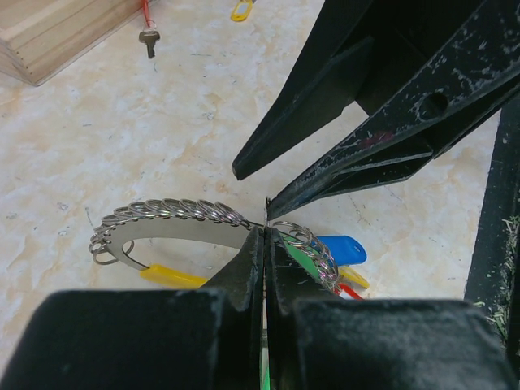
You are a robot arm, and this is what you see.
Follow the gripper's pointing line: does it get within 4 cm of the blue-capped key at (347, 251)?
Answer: nope
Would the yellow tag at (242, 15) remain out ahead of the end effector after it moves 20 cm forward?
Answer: yep
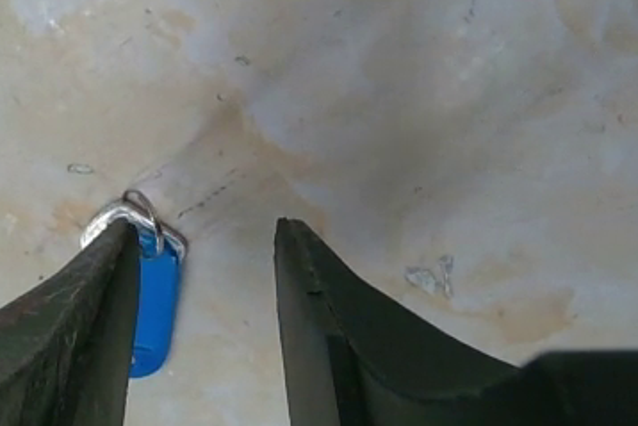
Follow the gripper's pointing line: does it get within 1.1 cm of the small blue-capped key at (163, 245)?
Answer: nope
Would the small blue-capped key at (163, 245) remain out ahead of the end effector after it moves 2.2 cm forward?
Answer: nope
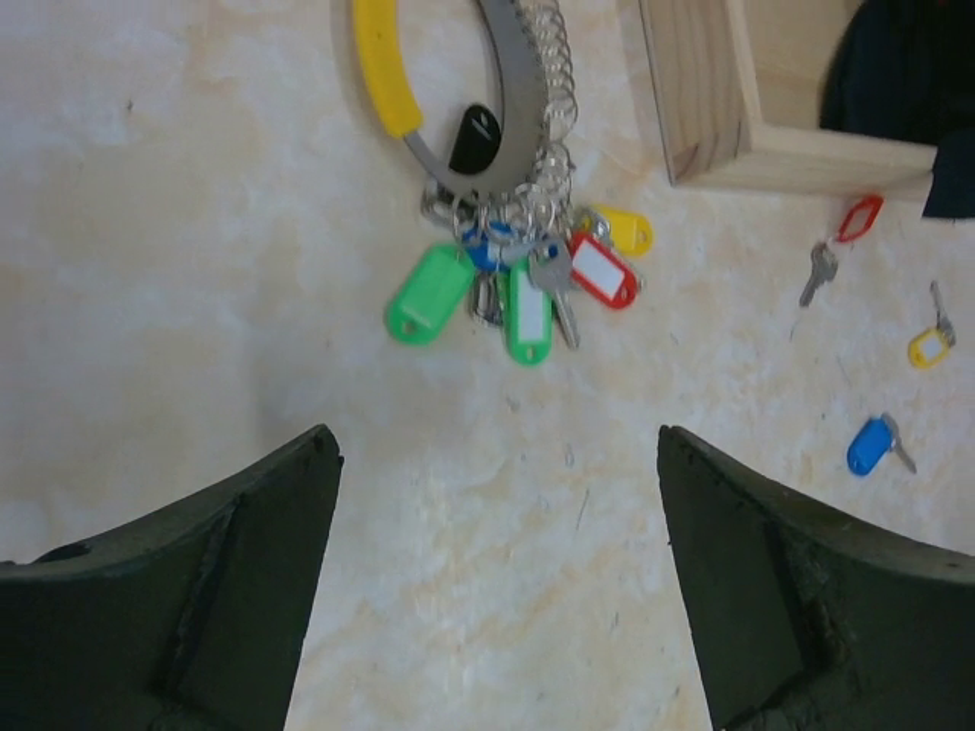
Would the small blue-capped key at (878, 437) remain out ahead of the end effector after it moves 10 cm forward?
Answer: yep
